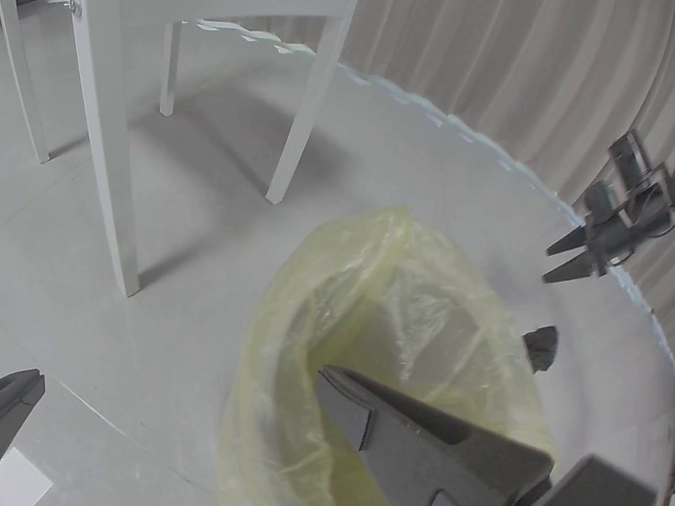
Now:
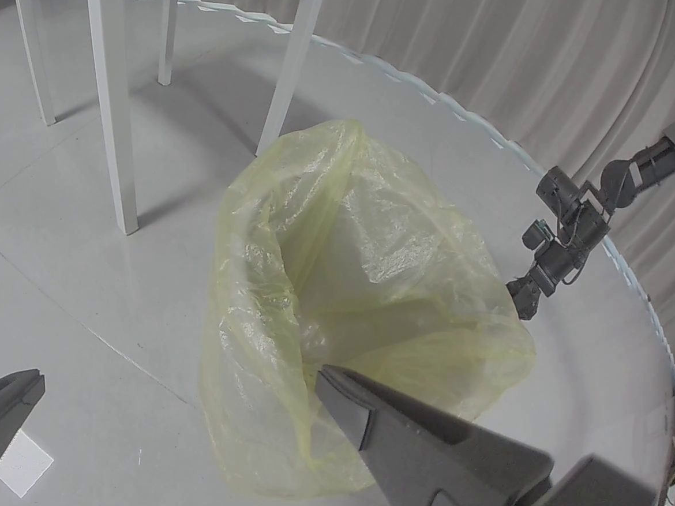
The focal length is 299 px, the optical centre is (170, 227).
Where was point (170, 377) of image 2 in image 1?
[176, 458]
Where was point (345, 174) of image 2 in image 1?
[387, 270]
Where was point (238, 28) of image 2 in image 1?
[242, 49]
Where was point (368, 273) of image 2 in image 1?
[399, 373]
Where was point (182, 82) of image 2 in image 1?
[185, 112]
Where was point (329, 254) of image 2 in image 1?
[358, 350]
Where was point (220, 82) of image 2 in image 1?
[225, 112]
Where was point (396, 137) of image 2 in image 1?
[409, 168]
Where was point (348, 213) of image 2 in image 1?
[384, 311]
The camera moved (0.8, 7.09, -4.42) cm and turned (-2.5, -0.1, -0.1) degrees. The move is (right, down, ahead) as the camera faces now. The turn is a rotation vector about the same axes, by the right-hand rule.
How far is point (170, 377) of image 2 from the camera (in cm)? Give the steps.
Match in image 1: (176, 458)
Lens distortion: too large to triangulate
Estimated depth ≈ 36.0 cm
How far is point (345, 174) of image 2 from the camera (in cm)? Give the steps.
Match in image 1: (387, 270)
Lens distortion: too large to triangulate
Estimated depth ≈ 24.8 cm
